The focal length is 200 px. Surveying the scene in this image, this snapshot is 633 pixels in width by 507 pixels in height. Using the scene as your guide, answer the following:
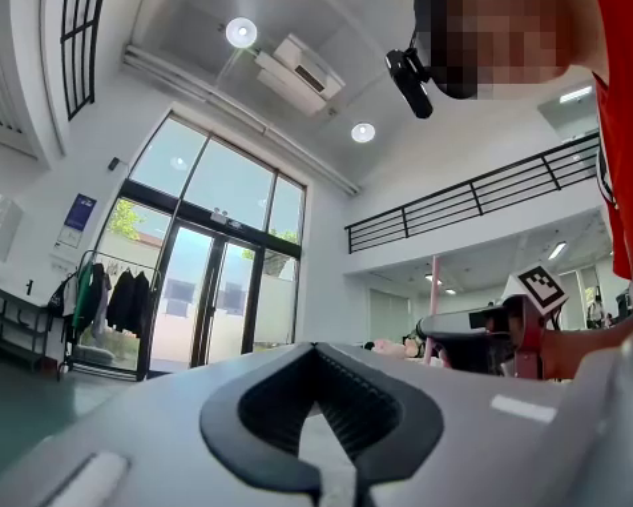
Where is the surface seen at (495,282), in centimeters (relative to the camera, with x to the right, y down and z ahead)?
(601.5, 103.6, 545.6)

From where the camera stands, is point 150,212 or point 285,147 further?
point 285,147

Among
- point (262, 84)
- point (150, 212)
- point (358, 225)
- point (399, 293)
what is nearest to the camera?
point (150, 212)

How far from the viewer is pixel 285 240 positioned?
4182 millimetres

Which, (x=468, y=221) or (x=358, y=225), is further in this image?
(x=358, y=225)

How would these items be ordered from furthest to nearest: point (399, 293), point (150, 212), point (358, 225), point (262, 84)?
point (399, 293), point (358, 225), point (262, 84), point (150, 212)

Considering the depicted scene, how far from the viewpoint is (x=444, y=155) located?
3822 mm

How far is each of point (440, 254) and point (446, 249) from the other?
0.539 ft

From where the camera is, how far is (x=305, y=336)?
12.383 feet

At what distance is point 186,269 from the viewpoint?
2.75m

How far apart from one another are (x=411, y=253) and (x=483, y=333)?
4.15 m

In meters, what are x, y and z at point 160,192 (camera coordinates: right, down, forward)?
(-2.417, -0.931, 2.565)

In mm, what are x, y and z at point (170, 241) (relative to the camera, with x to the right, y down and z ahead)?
(-2172, -165, 2613)

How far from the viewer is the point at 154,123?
2.37m

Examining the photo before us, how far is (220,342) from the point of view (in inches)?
113.21

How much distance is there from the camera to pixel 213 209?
3.25 m

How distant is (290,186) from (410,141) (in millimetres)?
3339

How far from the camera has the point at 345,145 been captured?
5.22 metres

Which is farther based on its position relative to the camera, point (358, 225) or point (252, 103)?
point (358, 225)

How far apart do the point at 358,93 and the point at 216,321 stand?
18.028 feet

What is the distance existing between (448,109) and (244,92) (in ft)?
16.28

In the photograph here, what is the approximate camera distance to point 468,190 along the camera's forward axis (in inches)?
130.13

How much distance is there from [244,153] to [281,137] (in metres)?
0.87
